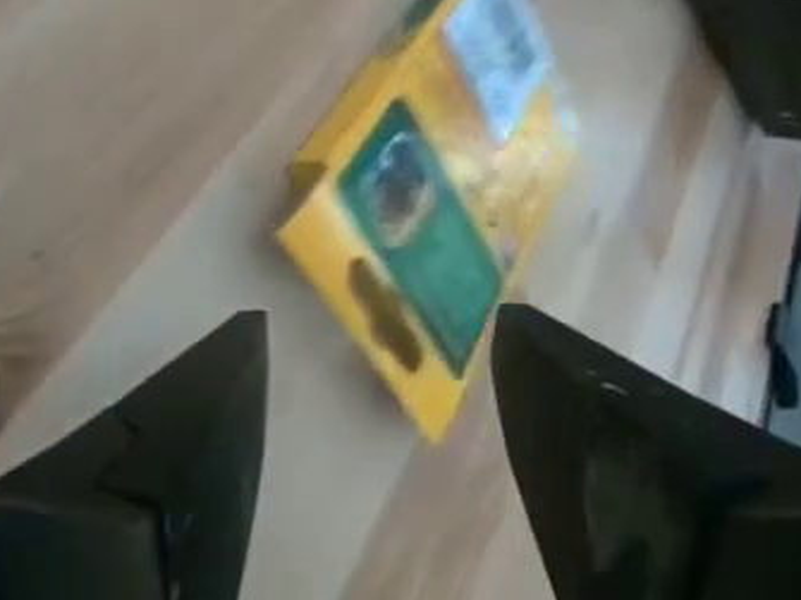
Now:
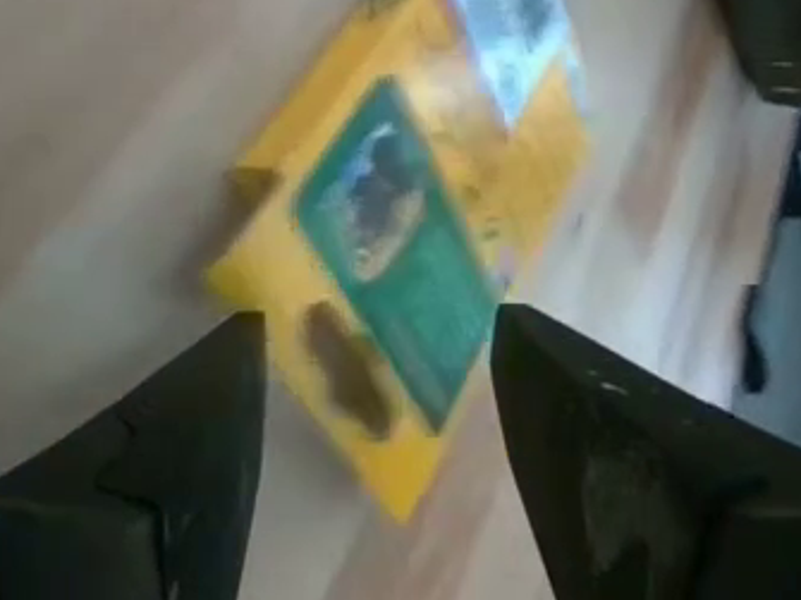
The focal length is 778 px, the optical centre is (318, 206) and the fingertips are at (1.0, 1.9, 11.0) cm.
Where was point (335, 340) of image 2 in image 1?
[372, 287]
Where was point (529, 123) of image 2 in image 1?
[521, 137]
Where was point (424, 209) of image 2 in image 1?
[435, 198]
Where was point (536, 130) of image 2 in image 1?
[527, 143]
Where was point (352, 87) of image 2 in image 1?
[375, 104]
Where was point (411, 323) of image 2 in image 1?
[430, 284]
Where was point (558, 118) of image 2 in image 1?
[546, 135]
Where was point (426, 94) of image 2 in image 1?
[432, 111]
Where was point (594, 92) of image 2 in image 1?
[585, 118]
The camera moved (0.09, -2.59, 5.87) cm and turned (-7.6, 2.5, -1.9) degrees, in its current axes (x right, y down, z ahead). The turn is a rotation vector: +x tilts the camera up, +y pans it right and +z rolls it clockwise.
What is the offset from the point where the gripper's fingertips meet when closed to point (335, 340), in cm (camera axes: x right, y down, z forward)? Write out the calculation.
Same point in image 1: (372, 287)
Lens distortion: small
Without the rotation = (372, 287) rotated by (7.6, -2.5, 1.9) degrees = (337, 185)
Disparity in y = 185 - 340 = -155 px
Pixels from centre = 185 - 206 = -21 px
Depth = (focal length * move down - pixels from centre * move ahead) / disparity = (778 * (-2.59) - (-21) * 5.87) / (-155) = (-2015.02 - (-123.27)) / (-155) = -1891.75 / (-155) = 12.2 cm
Right of the camera = (x - centre x) * depth / focal length = (335 - 318) * 12.2 / 778 = 0.3 cm
Down from the camera = (y - centre y) * depth / focal length = (340 - 206) * 12.2 / 778 = 2.1 cm
From the fingertips = (right, down, depth) - fingertips = (0.3, 2.1, 12.2) - (1.0, 1.9, 11.0) = (-0.7, 0.2, 1.2) cm
Between the fingers? maybe
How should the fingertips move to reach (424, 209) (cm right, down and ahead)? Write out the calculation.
Same point in image 1: (435, 198)
Lens distortion: small
Without the rotation = (435, 198) rotated by (7.6, -2.5, 1.9) degrees = (403, 98)
Disparity in y = 98 - 209 = -111 px
Pixels from centre = 98 - 206 = -108 px
Depth = (focal length * move down - pixels from centre * move ahead) / disparity = (778 * (-2.59) - (-108) * 5.87) / (-111) = (-2015.02 - (-633.96)) / (-111) = -1381.06 / (-111) = 12.4 cm
Right of the camera = (x - centre x) * depth / focal length = (424 - 318) * 12.4 / 778 = 1.7 cm
Down from the camera = (y - centre y) * depth / focal length = (209 - 206) * 12.4 / 778 = 0.0 cm
From the fingertips = (right, down, depth) - fingertips = (1.7, 0.0, 12.4) - (1.0, 1.9, 11.0) = (0.7, -1.9, 1.4) cm
Between the fingers? no
